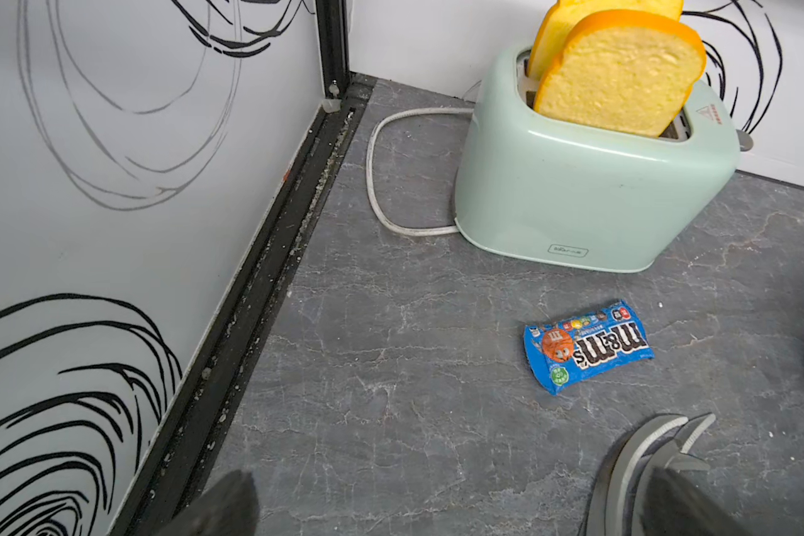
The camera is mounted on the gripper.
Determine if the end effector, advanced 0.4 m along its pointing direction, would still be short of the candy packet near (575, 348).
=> No.
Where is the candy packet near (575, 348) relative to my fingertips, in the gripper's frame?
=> Right 0.119 m; down 0.171 m; forward 0.249 m.
